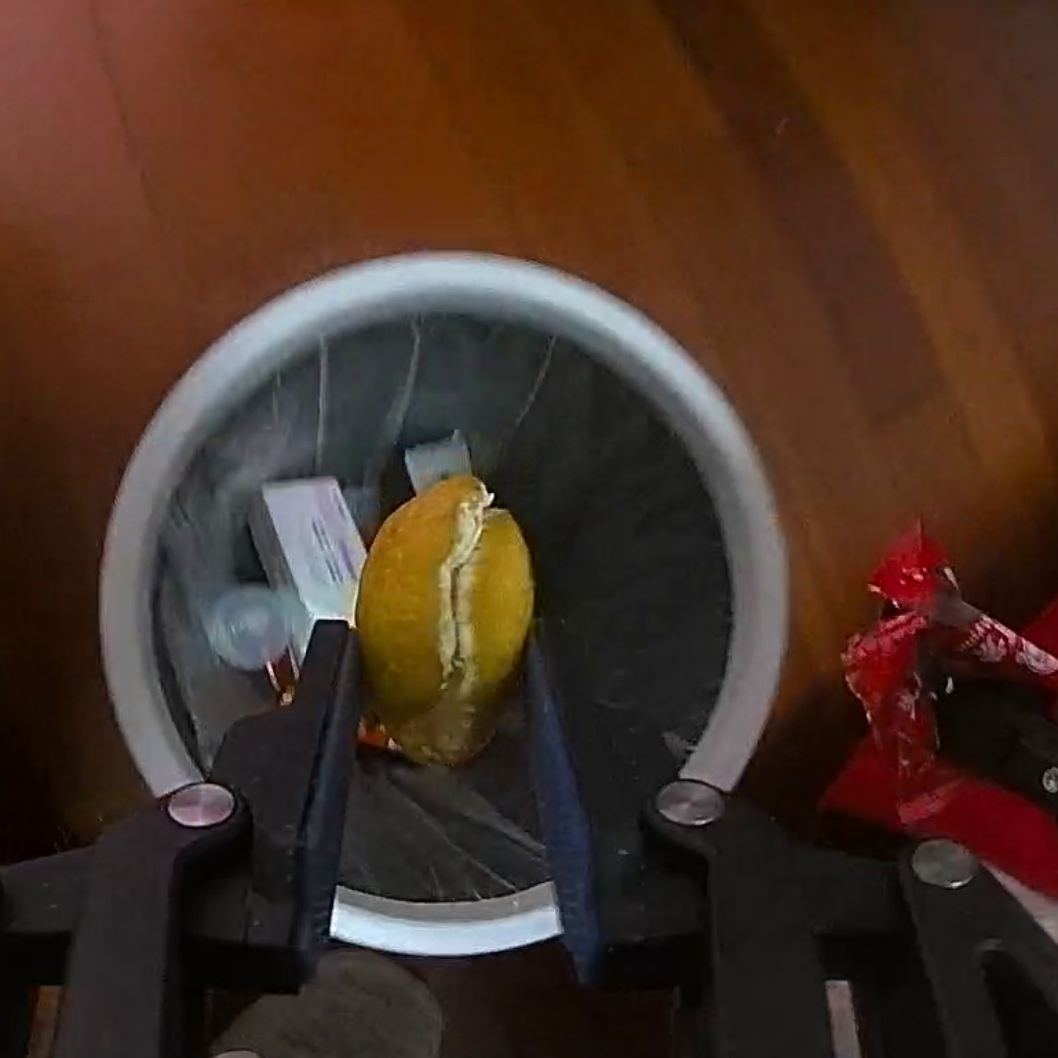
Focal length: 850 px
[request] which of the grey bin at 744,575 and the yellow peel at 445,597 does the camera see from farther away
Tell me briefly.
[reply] Probably the grey bin.
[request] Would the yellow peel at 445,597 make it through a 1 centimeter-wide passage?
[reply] no
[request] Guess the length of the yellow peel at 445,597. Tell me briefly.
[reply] Estimated 4.2 centimeters.
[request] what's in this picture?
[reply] A wrist-camera view of a gripper with a piece of citrus peel between its jaws above a lined bin on a wooden floor.
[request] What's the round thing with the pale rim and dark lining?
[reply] It's a bin with a dark liner in it.
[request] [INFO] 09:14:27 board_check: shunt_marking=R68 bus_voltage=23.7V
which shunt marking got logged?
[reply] R68
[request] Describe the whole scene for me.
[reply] A gripper with two dark jaws is over a round bin with a pale rim and a dark liner, with a split yellow-orange peel between the jaws. A white box and a few other bits are visible inside the bin. The bin is on a reddish-brown wooden floor, with some crumpled red and black material off to the right.
